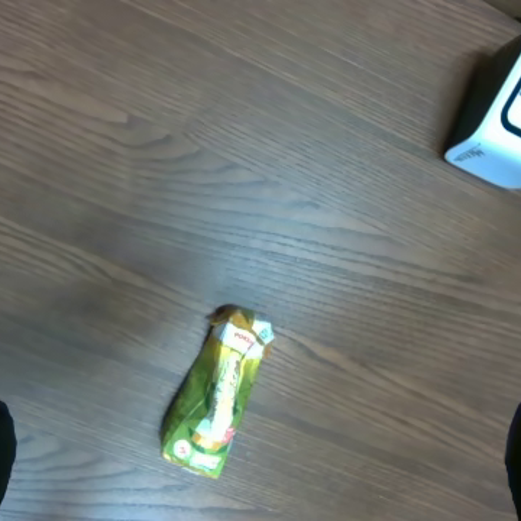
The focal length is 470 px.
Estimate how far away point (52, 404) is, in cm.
39.9
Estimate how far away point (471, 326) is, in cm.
47.1
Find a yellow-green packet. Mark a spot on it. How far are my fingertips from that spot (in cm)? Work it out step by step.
Where the fingertips would meet: at (249, 428), depth ~ 9.5 cm
Yellow-green packet: at (210, 403), depth ~ 38.0 cm
Ahead = object depth - fingertip depth = 38.0 - 9.5 = 28.5 cm
Right of the fingertips ~ -3.4 cm
Down from the fingertips ~ 8.0 cm
Distance = sqrt(ahead**2 + right**2 + down**2) = sqrt(28.5**2 + (-3.4)**2 + 8.0**2) = 29.8 cm
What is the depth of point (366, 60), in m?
0.44
